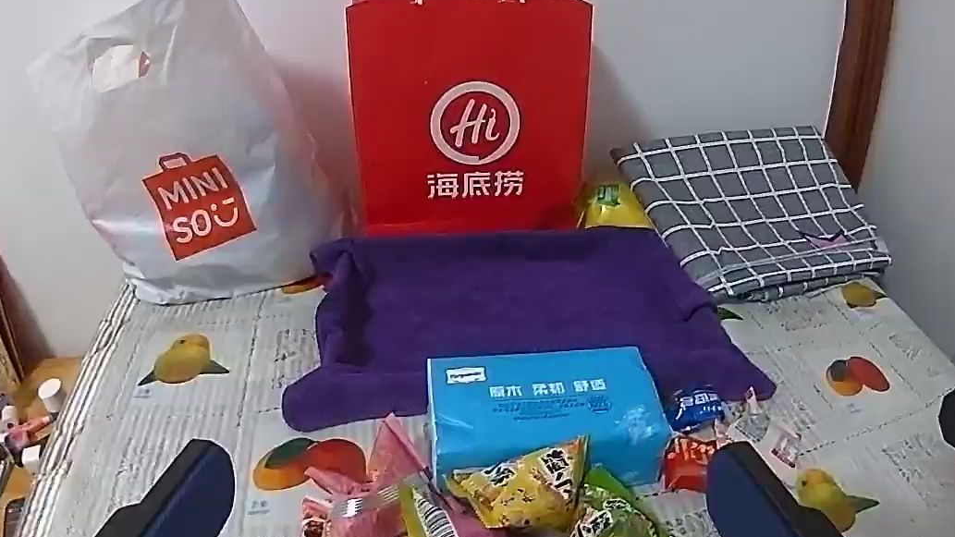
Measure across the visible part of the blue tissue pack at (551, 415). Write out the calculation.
Physical span: about 15.2 cm
Edges: (430, 415), (664, 415)
Span in pixels = 664 - 430 = 234 px
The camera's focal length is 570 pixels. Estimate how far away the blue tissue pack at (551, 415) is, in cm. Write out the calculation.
Depth = focal length * physical span / span in pixels = 570 * 15.2 / 234 = 37.0 cm
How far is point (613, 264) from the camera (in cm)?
58.3
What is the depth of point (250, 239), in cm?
50.6
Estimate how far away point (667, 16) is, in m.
0.616
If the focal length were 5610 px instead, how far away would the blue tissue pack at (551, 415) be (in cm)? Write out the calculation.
Depth = focal length * physical span / span in pixels = 5610 * 15.2 / 234 = 364.4 cm
